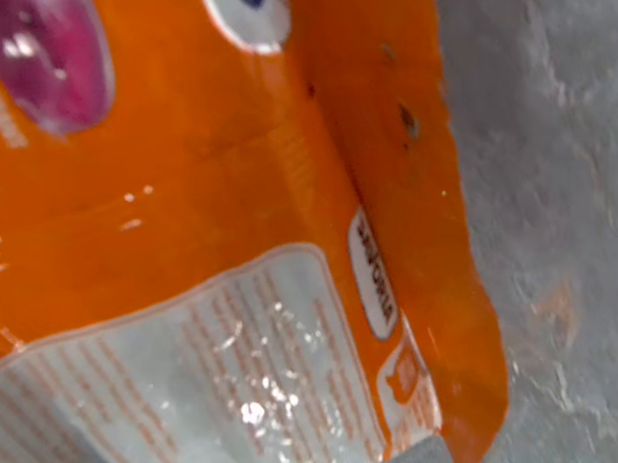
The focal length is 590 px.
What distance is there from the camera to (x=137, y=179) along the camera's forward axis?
0.259 ft

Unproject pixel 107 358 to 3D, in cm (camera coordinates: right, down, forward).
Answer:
(-2.8, 1.6, 8.7)

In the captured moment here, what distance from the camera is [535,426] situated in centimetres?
15.6

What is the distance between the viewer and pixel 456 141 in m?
0.12

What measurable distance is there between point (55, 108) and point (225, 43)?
0.070 feet

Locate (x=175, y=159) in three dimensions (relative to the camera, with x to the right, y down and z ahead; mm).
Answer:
(-17, -9, 80)

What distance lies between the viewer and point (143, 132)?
7.7cm

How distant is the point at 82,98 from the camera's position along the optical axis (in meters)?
0.07

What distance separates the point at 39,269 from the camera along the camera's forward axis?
3.11 inches

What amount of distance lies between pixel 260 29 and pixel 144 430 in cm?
5.9

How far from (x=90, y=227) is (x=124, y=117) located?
0.01 metres

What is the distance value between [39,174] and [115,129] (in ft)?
0.03

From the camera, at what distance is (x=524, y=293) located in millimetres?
138

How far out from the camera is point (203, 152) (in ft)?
0.26

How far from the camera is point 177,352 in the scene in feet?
0.29

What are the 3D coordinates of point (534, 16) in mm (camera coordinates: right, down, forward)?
(46, -41, 113)

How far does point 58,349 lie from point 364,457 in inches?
2.23
